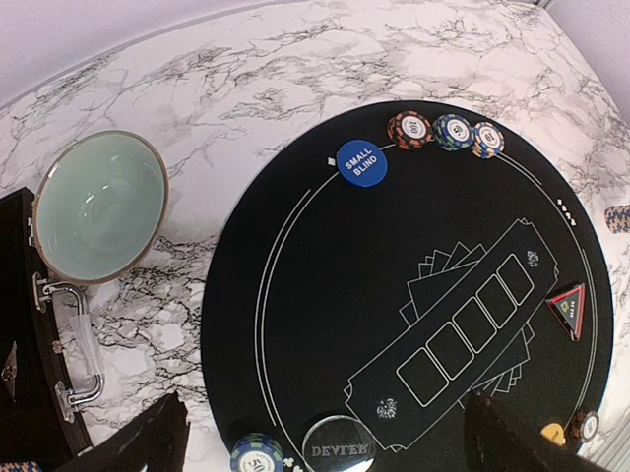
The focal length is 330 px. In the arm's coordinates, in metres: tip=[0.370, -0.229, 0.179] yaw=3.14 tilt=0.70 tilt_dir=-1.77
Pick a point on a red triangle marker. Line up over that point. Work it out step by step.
Red triangle marker: pixel (567, 305)
Spot straight below the gripper: (291, 362)
Offset right in the image ≈ 0.302 m
Offset up in the image ≈ 0.031 m
Image right, in the arm's axes = (cos(yaw), sin(yaw)) = (cos(3.14), sin(3.14)) = (-1.000, 0.002)
Image up, in the arm's axes = (-sin(yaw), cos(yaw)) = (-0.002, -1.000)
Move = offset right · image right + offset up · image up = 0.302 · (-1.000, 0.002) + 0.031 · (-0.002, -1.000) = (-0.302, -0.030) m
New position = tip + move = (0.370, -0.229) + (-0.302, -0.030) = (0.068, -0.259) m
Distance to move = √((-0.302)² + (-0.030)²) = 0.303 m
Lined up to begin with (within 0.02 m)? 0.303 ≥ 0.02, so no
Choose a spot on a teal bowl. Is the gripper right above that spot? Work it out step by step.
Teal bowl: pixel (99, 206)
Spot straight below the gripper: (291, 362)
Offset right in the image ≈ -0.164 m
Offset up in the image ≈ 0.119 m
Image right, in the arm's axes = (cos(yaw), sin(yaw)) = (cos(3.14), sin(3.14)) = (-1.000, 0.002)
Image up, in the arm's axes = (-sin(yaw), cos(yaw)) = (-0.002, -1.000)
Move = offset right · image right + offset up · image up = -0.164 · (-1.000, 0.002) + 0.119 · (-0.002, -1.000) = (0.164, -0.119) m
New position = tip + move = (0.370, -0.229) + (0.164, -0.119) = (0.534, -0.348) m
Distance to move = √(0.164² + (-0.119)²) = 0.203 m
Lined up (within 0.02 m)? 0.203 ≥ 0.02, so no
